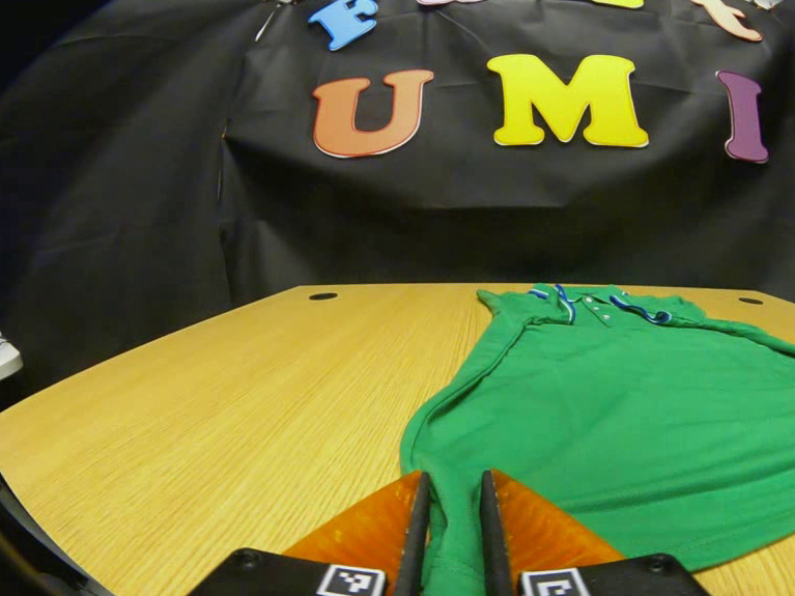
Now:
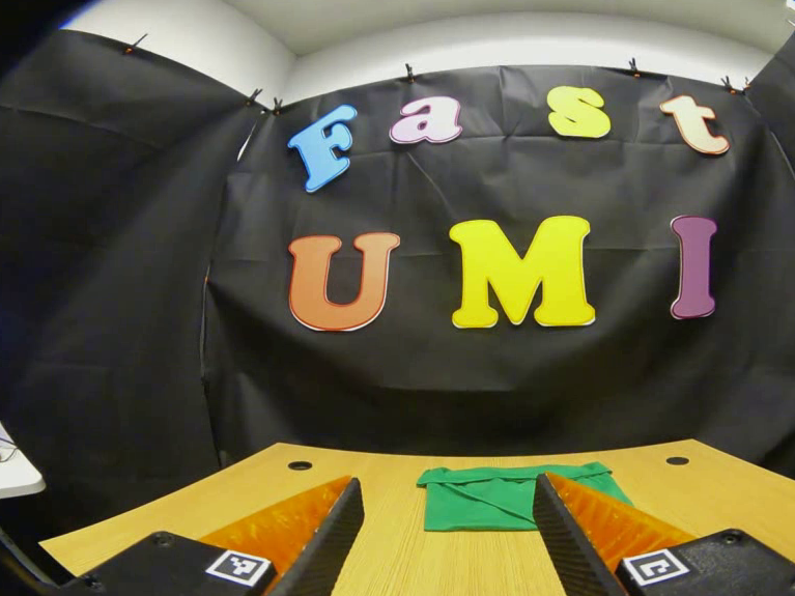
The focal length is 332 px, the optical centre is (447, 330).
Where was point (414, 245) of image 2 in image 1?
[449, 78]
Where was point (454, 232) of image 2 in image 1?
[492, 64]
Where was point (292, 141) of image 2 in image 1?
[313, 17]
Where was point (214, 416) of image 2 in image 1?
[230, 268]
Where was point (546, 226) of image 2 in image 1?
[590, 61]
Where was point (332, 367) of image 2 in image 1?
[361, 195]
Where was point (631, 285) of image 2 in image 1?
[682, 119]
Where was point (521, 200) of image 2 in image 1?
[561, 42]
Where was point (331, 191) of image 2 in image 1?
[356, 46]
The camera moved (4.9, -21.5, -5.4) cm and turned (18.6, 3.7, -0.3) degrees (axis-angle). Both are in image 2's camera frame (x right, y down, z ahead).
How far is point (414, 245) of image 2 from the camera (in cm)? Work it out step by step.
In image 1: (449, 78)
Lens distortion: too large to triangulate
Depth by eye: about 77.6 cm
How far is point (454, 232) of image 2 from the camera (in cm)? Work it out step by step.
In image 1: (492, 64)
Lens distortion: too large to triangulate
Depth by eye: about 75.2 cm
